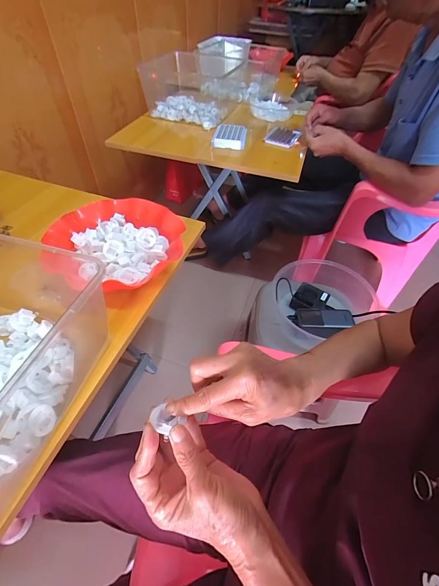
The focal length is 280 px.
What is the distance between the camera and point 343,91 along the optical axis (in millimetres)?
1152

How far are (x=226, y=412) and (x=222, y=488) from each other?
0.191 ft

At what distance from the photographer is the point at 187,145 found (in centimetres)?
104.9

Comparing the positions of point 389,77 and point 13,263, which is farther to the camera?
point 389,77

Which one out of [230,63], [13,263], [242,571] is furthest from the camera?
[230,63]

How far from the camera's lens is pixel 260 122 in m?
1.05

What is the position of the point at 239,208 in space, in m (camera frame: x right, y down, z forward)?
(0.100, -0.424, 1.390)

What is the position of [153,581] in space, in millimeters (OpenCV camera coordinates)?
(-95, 416, 400)

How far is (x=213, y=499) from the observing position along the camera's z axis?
0.711 ft

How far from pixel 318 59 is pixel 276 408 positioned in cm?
174.3

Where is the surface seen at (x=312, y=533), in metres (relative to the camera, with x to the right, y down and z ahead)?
(0.093, 0.242, 0.279)

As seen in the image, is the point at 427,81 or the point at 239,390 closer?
the point at 239,390

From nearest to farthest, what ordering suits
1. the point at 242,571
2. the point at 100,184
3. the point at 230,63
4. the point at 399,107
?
1. the point at 242,571
2. the point at 399,107
3. the point at 230,63
4. the point at 100,184

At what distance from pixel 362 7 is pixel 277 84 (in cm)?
117.1

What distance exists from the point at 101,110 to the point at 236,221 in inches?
27.94

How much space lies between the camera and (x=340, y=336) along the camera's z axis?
376 millimetres

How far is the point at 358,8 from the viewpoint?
5.874ft

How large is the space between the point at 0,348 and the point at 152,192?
1.38 meters

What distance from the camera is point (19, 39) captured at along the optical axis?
73.9cm

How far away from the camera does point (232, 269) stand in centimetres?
126.9

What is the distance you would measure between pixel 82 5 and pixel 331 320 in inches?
49.46

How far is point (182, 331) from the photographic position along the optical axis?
1.08m
